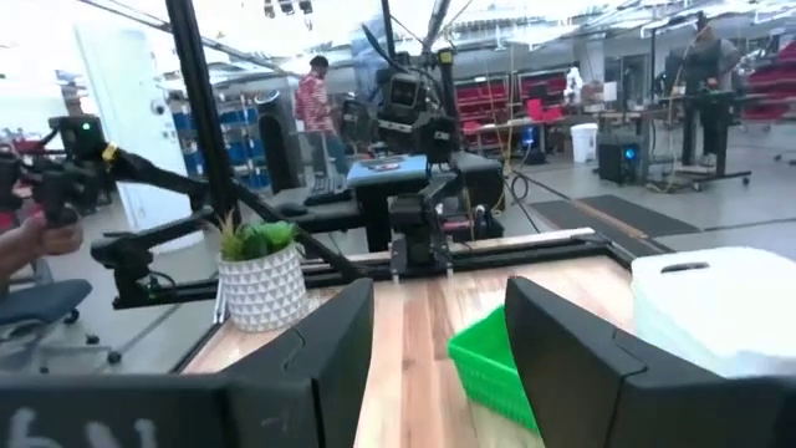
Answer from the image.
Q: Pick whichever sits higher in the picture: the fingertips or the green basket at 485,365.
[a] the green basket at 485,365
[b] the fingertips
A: [b] the fingertips
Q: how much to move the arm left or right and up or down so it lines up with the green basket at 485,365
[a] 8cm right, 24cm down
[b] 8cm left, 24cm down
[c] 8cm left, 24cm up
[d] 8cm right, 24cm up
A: [a] 8cm right, 24cm down
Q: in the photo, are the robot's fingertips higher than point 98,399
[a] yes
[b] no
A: [a] yes
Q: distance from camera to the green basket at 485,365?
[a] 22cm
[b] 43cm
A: [b] 43cm
